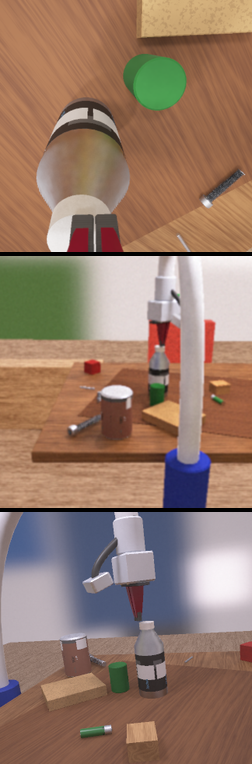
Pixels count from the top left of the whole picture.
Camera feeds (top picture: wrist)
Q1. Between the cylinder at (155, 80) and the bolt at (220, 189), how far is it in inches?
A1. 7 in.

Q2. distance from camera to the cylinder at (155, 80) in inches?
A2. 7 in.

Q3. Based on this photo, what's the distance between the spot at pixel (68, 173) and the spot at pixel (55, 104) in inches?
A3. 5 in.

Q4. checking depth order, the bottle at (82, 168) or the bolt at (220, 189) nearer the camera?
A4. The bottle.

